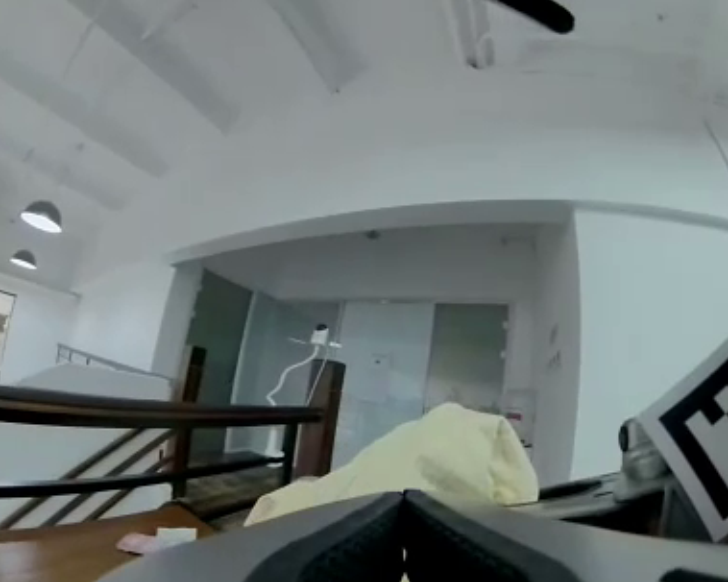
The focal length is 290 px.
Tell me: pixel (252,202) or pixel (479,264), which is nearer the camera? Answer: Pixel (252,202).
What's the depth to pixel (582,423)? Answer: 2.8 ft.
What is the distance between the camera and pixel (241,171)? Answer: 8.4 ft.
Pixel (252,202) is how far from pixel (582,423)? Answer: 8.2 ft.
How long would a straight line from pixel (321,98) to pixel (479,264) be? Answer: 7.8 ft.
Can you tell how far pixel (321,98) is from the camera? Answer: 7.9 ft.
